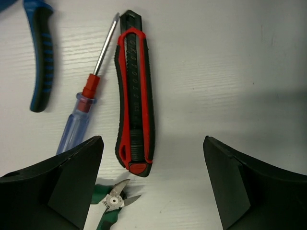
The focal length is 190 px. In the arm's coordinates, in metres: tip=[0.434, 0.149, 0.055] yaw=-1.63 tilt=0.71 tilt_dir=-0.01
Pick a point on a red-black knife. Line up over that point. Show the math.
Red-black knife: at (134, 96)
Going straight down, the gripper lands at: (154, 129)
Gap right in the picture ~ -0.018 m
Gap up in the picture ~ 0.033 m
Picture right, in the arm's axes = (cos(yaw), sin(yaw)) = (cos(-1.63), sin(-1.63)) = (-0.059, -0.998)
Picture up, in the arm's axes = (-sin(yaw), cos(yaw)) = (0.998, -0.059)
Move = gap right * picture right + gap up * picture up = -0.018 * (-0.059, -0.998) + 0.033 * (0.998, -0.059) = (0.034, 0.016) m
Target = tip + move = (0.434, 0.149) + (0.034, 0.016) = (0.468, 0.165) m
Distance to move = sqrt(0.034**2 + 0.016**2) = 0.038 m
Lined up to begin with (within 0.02 m)? 0.038 >= 0.02, so no
